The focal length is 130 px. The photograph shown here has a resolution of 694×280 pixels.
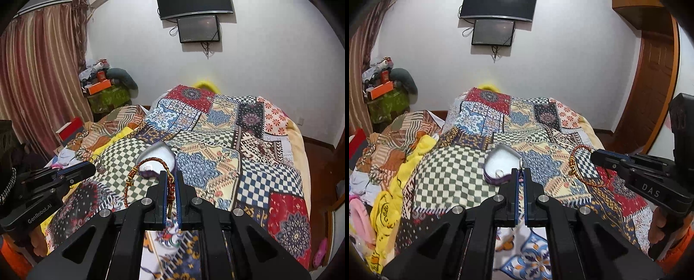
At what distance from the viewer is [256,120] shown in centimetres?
52.3

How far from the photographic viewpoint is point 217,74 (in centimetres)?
116.5

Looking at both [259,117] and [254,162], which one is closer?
[254,162]

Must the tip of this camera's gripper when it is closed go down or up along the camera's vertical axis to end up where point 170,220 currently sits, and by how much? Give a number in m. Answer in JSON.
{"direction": "down", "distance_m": 0.098}

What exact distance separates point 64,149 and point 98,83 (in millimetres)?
918

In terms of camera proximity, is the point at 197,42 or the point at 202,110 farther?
the point at 197,42

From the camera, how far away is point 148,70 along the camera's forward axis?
145.4 cm

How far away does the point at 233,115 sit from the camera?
596 mm

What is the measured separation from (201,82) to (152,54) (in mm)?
654

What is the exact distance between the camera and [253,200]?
217mm

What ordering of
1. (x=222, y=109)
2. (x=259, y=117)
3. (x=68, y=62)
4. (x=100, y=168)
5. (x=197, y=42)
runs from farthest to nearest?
(x=68, y=62) → (x=197, y=42) → (x=222, y=109) → (x=259, y=117) → (x=100, y=168)

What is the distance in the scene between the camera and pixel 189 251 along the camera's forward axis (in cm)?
15.0

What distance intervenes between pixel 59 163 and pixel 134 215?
94.1 centimetres

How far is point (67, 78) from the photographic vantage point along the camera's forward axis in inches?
49.46

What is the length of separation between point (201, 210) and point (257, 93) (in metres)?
1.45

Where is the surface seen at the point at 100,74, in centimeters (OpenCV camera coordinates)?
(-77.1, -78.6, 124.8)

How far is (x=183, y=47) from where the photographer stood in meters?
1.11

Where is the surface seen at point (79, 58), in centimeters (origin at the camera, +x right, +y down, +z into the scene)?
(-134.8, -128.3, 138.4)

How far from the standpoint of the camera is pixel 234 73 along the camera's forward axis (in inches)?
42.39

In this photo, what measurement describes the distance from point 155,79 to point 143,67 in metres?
0.23

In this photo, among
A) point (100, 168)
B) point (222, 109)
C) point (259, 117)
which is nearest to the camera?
point (100, 168)

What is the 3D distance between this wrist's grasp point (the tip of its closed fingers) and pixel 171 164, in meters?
0.18

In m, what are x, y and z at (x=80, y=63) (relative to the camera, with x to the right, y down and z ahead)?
(-1.335, -1.206, 1.443)

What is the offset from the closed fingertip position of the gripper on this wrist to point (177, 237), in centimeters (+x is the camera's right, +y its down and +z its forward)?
(1.4, 11.7, 4.4)

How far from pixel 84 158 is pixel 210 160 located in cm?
70.9

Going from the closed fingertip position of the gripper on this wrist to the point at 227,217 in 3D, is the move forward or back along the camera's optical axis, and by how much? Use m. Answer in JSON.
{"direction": "back", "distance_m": 0.064}

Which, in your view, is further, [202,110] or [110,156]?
[202,110]
